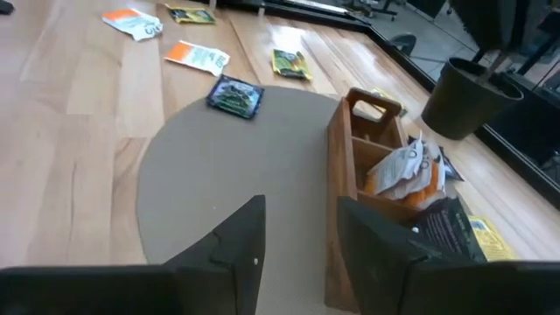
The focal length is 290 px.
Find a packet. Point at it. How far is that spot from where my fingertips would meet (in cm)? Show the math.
Where the fingertips would meet: at (305, 207), depth ≈ 10.9 cm
Packet: at (208, 59), depth ≈ 42.3 cm
Ahead = object depth - fingertip depth = 42.3 - 10.9 = 31.4 cm
Right of the fingertips ≈ -11.4 cm
Down from the fingertips ≈ -16.6 cm
Total distance = √(ahead² + right² + down²) = √(31.4² + (-11.4)² + (-16.6)²) = 37.3 cm
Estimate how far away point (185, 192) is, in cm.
25.4
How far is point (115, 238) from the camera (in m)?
0.209
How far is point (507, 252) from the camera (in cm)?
30.6
